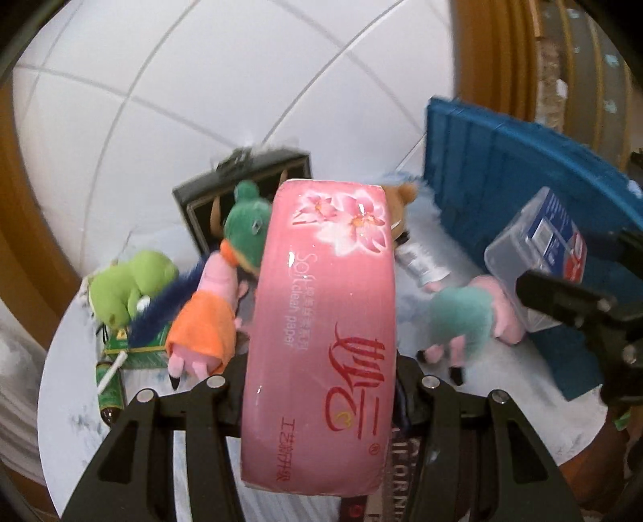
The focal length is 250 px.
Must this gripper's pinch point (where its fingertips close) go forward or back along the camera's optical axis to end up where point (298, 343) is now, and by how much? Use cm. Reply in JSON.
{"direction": "back", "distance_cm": 5.6}

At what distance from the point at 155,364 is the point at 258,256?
0.821 feet

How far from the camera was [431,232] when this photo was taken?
20.74 inches

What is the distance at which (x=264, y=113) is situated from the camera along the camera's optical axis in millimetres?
537

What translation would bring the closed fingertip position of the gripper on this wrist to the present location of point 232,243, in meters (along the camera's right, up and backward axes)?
(-0.120, 0.073, -0.191)

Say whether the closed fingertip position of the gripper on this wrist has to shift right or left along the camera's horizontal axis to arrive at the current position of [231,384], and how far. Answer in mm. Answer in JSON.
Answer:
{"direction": "left", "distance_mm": 32}

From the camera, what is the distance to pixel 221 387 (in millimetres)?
74

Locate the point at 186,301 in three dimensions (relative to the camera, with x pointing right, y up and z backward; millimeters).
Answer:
(-218, -48, -360)

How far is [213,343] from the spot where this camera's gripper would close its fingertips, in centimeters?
19.4

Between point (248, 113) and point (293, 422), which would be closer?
point (293, 422)

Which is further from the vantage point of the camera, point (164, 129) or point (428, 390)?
point (164, 129)

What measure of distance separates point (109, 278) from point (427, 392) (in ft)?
1.640

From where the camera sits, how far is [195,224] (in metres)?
0.391

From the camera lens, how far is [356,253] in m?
0.088

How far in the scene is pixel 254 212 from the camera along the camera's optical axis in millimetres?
311

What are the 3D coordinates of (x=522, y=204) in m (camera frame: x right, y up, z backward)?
(0.270, 0.089, -0.238)

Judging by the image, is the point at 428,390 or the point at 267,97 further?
the point at 267,97

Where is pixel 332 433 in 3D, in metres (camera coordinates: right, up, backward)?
(0.004, -0.050, -0.064)

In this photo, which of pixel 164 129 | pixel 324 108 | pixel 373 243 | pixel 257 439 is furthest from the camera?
pixel 324 108

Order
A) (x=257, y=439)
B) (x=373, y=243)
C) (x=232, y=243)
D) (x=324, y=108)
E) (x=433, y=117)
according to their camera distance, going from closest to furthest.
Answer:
(x=257, y=439), (x=373, y=243), (x=232, y=243), (x=433, y=117), (x=324, y=108)

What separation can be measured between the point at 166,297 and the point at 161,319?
3.9 centimetres

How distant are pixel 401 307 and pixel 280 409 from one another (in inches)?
13.89

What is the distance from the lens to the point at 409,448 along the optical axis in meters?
0.203

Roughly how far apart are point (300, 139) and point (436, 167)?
38.0 cm

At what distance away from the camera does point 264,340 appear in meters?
0.075

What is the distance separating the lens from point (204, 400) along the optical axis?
2.59 inches

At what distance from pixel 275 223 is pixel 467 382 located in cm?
33.7
